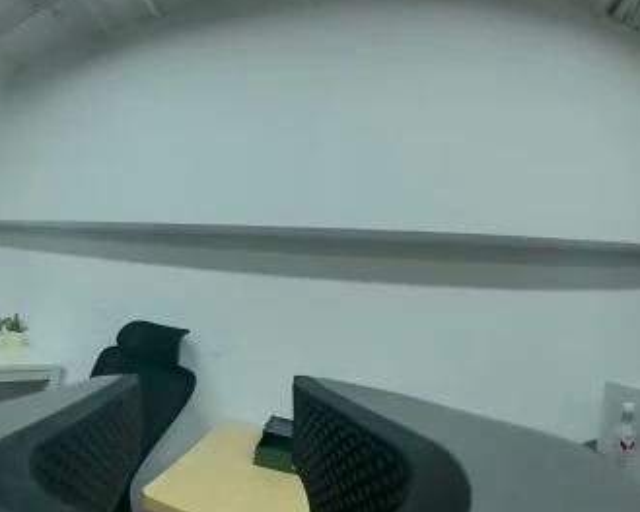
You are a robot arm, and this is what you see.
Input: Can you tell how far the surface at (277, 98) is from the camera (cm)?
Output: 121.6 cm
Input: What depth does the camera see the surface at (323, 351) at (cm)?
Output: 112.0 cm
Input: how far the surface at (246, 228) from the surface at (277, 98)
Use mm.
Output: 621 mm
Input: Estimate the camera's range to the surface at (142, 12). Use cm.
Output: 142.2 cm
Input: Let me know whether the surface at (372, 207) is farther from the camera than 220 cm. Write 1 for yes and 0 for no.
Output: 0
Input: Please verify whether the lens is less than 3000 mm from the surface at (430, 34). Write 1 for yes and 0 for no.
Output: 1
